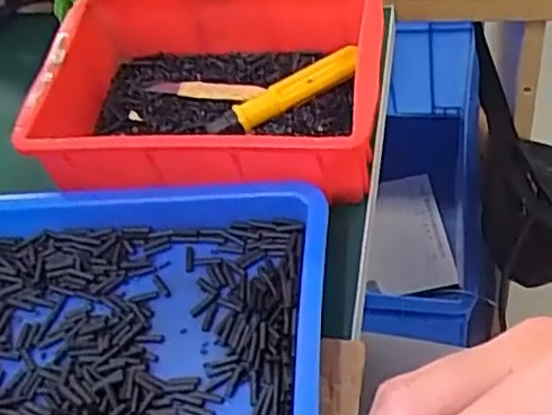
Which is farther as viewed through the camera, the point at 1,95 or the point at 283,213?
the point at 1,95

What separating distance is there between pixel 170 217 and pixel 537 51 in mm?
311

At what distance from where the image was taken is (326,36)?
1.524 ft

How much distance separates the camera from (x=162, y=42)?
1.595 feet

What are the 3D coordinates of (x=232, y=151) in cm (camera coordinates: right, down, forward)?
(-2.2, -2.9, 37.9)

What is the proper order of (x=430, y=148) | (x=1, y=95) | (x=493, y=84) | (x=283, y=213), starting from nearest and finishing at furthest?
1. (x=283, y=213)
2. (x=1, y=95)
3. (x=493, y=84)
4. (x=430, y=148)

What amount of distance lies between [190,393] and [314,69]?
0.205 meters

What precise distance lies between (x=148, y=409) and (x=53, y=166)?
0.148 m

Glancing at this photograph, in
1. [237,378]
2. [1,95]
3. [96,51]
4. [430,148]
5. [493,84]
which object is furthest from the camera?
[430,148]

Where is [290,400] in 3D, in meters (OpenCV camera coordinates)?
(0.007, 0.087, 0.327)

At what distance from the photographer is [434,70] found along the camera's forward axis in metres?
1.207

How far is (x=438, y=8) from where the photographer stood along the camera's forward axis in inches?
19.97

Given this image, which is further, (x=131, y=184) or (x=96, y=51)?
(x=96, y=51)

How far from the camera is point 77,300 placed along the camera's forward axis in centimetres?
39.8

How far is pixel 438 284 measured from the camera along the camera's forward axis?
110.4 centimetres

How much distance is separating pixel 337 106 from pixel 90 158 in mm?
150

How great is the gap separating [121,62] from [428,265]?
28.81 inches

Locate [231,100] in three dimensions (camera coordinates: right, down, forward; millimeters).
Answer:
(-28, -67, 458)

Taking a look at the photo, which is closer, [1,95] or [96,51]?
[96,51]

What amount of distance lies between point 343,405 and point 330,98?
0.194 m

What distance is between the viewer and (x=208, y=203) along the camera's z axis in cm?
40.4

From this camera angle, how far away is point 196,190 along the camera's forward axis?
0.405 m

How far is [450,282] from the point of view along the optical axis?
1106 mm
